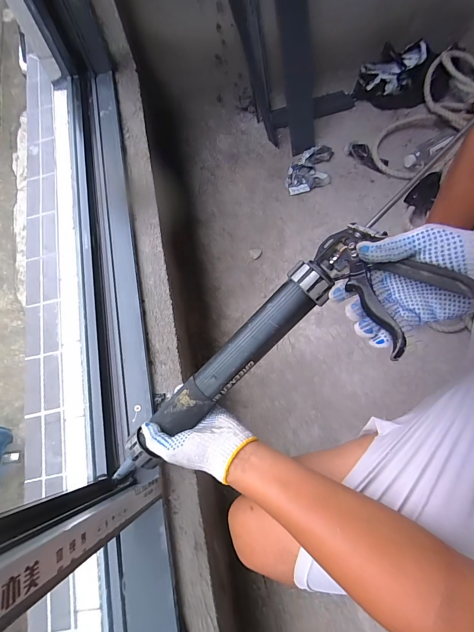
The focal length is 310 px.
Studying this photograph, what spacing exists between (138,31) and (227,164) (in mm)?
407

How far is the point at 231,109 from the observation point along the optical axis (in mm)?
1088

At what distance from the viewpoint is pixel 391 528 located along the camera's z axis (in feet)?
1.074

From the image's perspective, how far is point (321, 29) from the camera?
35.63 inches

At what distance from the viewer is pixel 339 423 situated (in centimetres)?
75.9

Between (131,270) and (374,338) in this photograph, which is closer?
(374,338)

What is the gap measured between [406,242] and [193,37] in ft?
3.192

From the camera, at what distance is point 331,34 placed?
3.053ft

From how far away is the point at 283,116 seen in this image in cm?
106.9

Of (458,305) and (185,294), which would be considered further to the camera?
(185,294)

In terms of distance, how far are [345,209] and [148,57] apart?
73.1 centimetres

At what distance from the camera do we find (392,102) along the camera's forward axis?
1026 mm

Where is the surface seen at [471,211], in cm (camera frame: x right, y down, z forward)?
(38.8, -17.2, 53.4)

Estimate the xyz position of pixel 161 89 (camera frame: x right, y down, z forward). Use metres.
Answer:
(-0.239, -0.712, 1.006)

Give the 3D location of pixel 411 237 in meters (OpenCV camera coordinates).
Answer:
(0.186, -0.084, 0.341)

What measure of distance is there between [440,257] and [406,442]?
260mm

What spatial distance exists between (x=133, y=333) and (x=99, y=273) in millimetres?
148

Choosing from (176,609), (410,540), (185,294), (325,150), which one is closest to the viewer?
(410,540)

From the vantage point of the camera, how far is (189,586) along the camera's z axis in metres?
0.476

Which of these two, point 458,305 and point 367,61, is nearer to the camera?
point 458,305

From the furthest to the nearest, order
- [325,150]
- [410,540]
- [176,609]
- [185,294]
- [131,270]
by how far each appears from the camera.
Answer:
[325,150] → [185,294] → [131,270] → [176,609] → [410,540]

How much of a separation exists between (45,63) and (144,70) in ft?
0.898

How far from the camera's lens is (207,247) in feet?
3.033
